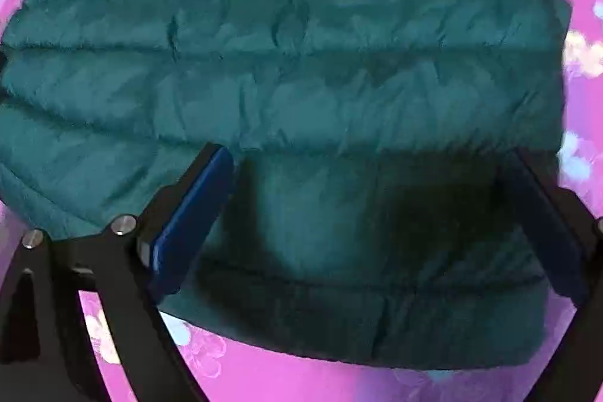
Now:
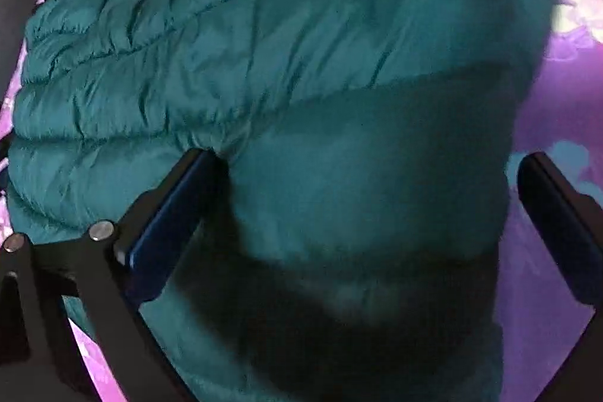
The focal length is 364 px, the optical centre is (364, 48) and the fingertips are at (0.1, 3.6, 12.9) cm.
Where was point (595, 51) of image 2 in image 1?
[582, 79]
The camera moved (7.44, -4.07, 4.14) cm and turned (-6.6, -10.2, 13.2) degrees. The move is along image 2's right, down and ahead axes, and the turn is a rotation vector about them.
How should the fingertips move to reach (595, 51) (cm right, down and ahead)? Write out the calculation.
Same point in image 1: (582, 79)
Lens distortion: too large to triangulate
Depth: about 13.7 cm
Right of the camera: about 10.2 cm
Down from the camera: about 0.1 cm
From the fingertips = (right, down, depth) - fingertips = (10.2, 0.1, 13.7) - (0.1, 3.6, 12.9) = (10.1, -3.5, 0.8) cm
Between the fingers? no
